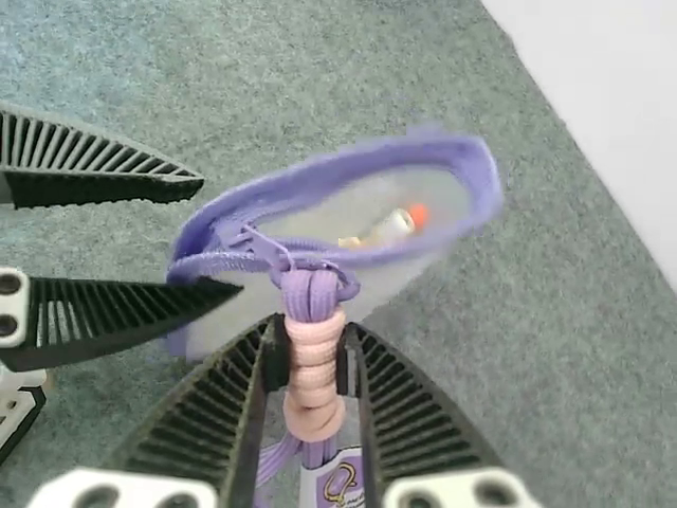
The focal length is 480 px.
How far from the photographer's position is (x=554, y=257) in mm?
438

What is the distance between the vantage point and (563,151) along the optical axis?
1.580 ft

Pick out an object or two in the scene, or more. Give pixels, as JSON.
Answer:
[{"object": "pink-and-purple braided pull cord", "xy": [313, 372]}]

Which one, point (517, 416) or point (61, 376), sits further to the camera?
point (517, 416)

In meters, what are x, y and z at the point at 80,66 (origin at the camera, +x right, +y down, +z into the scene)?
(-0.206, -0.145, 0.369)

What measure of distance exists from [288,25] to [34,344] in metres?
0.390

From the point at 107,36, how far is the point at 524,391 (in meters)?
0.440

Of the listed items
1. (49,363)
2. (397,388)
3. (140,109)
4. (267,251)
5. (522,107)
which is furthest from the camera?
(522,107)

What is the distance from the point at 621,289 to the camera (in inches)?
17.65

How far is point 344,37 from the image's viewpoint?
0.450 m

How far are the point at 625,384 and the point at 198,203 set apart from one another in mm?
390

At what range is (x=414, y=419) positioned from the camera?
94 mm

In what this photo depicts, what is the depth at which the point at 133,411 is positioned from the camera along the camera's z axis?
12.16 inches

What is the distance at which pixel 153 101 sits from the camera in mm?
377

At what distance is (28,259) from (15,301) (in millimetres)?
232

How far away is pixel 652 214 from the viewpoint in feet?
1.506

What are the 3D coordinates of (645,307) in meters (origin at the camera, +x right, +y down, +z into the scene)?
(0.279, 0.050, 0.450)

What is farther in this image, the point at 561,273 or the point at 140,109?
the point at 561,273
